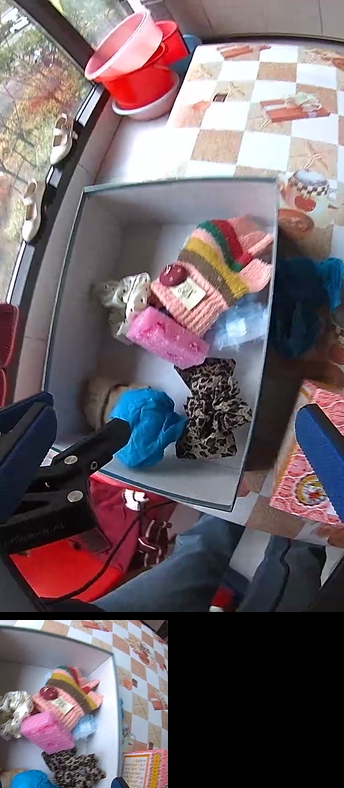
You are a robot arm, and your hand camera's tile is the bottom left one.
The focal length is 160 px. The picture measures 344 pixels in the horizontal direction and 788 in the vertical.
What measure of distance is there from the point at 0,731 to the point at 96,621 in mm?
418

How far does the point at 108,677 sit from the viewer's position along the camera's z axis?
268mm

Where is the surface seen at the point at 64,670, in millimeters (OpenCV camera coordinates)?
(-32, -60, 265)

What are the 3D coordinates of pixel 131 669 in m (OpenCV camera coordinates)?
(0.139, -0.105, 0.430)

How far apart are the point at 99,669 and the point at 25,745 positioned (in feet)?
0.647

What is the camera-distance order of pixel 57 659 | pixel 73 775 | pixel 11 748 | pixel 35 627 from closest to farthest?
pixel 73 775, pixel 11 748, pixel 57 659, pixel 35 627

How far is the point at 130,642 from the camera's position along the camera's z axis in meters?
0.479

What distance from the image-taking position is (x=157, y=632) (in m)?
1.279

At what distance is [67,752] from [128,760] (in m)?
0.102

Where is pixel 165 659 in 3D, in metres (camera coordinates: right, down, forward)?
(0.345, -0.200, 0.570)

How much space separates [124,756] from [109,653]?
178mm

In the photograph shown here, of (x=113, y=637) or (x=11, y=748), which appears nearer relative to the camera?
(x=11, y=748)

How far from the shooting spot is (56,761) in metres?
0.234

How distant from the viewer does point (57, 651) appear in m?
0.260

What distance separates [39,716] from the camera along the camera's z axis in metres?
0.190

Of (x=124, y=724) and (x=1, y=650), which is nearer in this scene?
(x=1, y=650)

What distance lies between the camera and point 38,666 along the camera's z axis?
0.297m

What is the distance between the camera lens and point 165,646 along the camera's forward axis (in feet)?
1.944

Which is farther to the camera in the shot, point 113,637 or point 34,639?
point 113,637

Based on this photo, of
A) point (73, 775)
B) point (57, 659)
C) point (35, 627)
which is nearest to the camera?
point (73, 775)

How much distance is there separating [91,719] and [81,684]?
0.070m

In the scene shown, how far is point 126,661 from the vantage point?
1.413 feet

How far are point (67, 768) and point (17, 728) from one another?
0.095 metres
